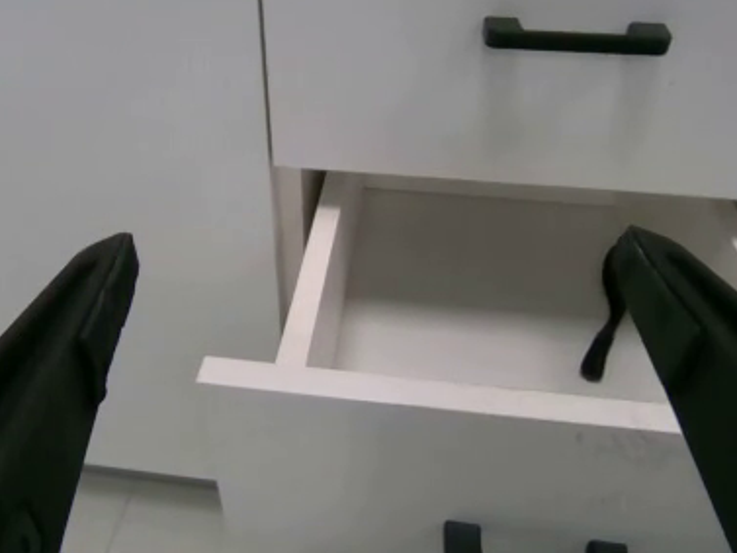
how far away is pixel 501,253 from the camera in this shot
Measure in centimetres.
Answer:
63.3 centimetres.
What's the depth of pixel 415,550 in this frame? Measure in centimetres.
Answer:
39.0 centimetres.
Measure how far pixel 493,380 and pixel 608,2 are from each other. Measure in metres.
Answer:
0.287 metres.
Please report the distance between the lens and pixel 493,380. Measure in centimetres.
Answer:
52.4 centimetres.
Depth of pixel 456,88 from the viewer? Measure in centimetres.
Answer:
39.9 centimetres.
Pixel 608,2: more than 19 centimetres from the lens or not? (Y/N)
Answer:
Y.
